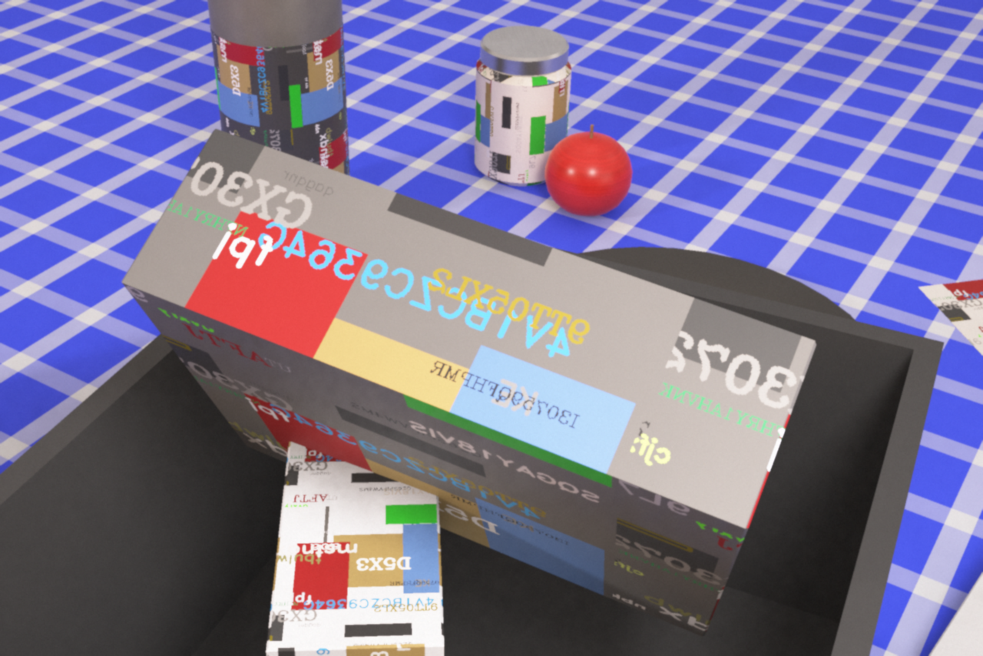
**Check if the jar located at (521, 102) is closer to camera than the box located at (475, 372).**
nope

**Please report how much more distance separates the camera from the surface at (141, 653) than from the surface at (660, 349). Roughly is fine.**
Close to 18cm.

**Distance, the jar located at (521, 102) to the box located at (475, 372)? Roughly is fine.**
roughly 60cm

